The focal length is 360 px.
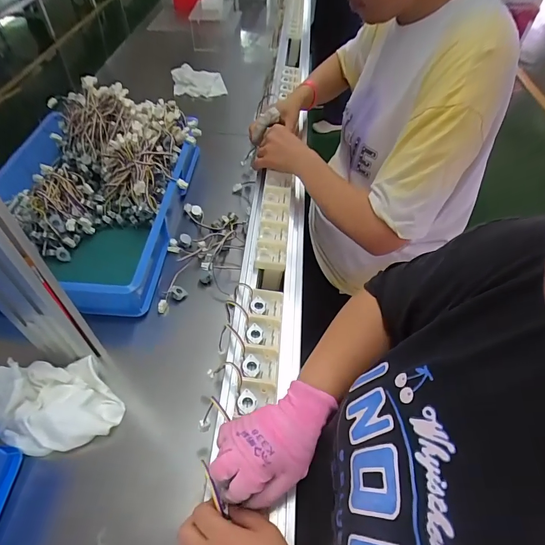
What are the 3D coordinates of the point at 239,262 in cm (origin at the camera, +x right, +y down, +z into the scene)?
(-7.7, -2.0, 83.3)

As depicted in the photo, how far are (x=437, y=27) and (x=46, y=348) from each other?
2.533ft

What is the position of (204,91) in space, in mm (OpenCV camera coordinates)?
(-241, -636, 1342)

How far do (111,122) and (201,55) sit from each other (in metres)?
0.91

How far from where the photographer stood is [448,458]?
0.22m

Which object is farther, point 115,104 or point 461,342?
point 115,104

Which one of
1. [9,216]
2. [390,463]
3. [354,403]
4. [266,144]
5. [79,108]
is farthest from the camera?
[79,108]

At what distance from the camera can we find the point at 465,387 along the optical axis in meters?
0.23

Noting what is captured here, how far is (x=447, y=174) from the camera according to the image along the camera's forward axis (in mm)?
563

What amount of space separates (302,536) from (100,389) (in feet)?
1.41

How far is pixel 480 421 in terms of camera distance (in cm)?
21.7

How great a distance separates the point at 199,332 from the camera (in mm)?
779

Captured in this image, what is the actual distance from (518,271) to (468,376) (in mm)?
75

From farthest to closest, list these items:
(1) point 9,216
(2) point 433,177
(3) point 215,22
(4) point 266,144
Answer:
(3) point 215,22 > (4) point 266,144 > (2) point 433,177 > (1) point 9,216

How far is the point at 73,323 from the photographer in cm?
54.6

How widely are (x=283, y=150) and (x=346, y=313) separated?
40.8cm

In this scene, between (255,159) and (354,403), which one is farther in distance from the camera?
(255,159)

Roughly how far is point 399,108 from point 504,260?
45.9 centimetres

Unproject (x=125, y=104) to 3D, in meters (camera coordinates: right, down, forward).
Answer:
(-0.383, -0.433, 0.978)

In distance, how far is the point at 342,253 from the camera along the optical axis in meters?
0.78

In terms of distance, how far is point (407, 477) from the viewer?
0.23 metres

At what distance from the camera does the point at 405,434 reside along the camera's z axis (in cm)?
25.3

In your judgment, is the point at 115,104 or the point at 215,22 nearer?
the point at 115,104
